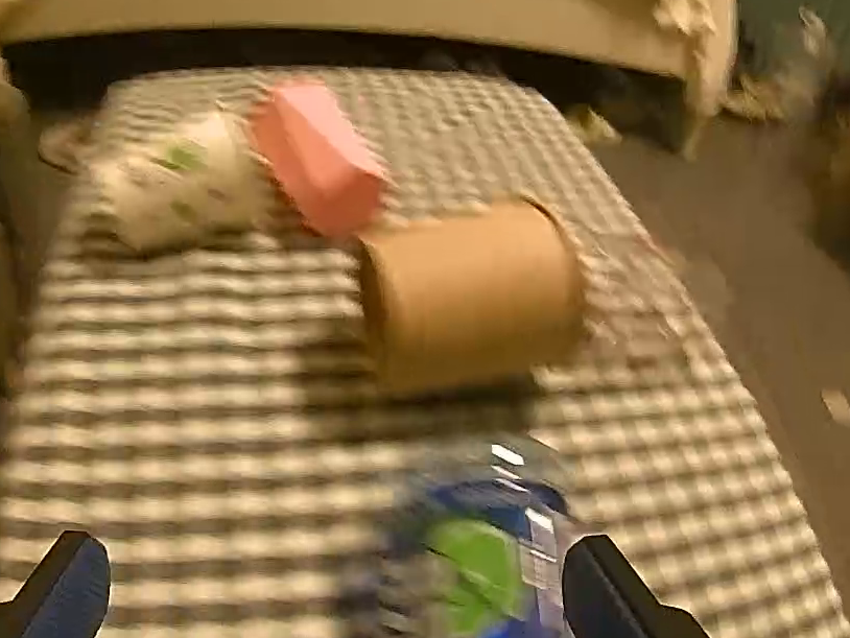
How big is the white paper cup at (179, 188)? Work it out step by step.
Physical size ≈ 8.6 cm
Endpoints: (103, 218), (255, 159)
Size in the image = √((255 - 103)² + (218 - 159)²) = 163 px
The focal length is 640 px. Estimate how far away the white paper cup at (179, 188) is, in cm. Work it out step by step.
Depth = focal length · physical size / size in the image = 640 · 8.6 / 163 = 33.8 cm
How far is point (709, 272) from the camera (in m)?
1.251
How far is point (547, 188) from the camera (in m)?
0.434
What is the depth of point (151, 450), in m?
0.271
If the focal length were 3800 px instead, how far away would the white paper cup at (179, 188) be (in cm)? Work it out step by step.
Depth = focal length · physical size / size in the image = 3800 · 8.6 / 163 = 200.5 cm
